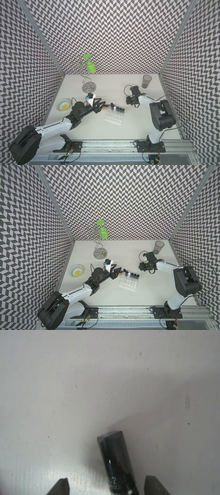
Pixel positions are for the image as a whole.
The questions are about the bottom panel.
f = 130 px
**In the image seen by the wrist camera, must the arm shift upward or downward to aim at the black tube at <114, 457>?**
Up.

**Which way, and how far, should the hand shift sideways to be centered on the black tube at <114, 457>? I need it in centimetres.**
Right 1.0 cm.

